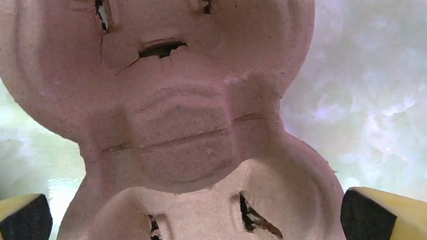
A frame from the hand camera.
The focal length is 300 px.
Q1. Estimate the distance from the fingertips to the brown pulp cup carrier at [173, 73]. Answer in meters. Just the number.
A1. 0.04

